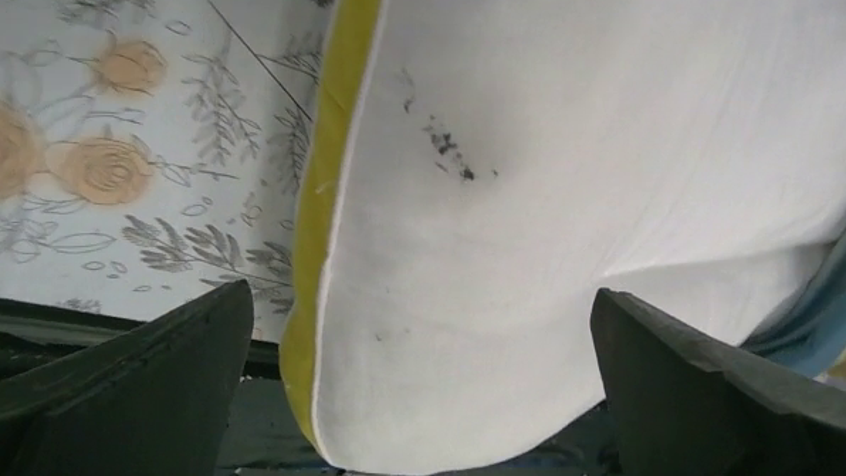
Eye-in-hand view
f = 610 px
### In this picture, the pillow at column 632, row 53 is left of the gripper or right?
Right.

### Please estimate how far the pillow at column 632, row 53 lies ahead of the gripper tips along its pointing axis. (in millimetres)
58 mm.

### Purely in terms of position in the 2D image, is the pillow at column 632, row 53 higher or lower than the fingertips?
Higher.

